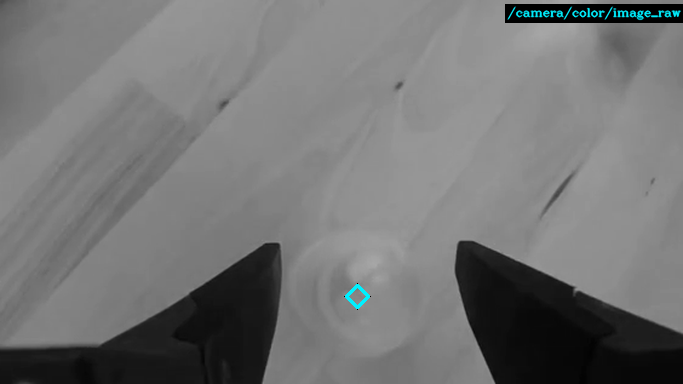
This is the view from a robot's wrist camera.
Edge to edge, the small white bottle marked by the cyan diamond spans five centimetres.
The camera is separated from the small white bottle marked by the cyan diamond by fifteen centimetres.
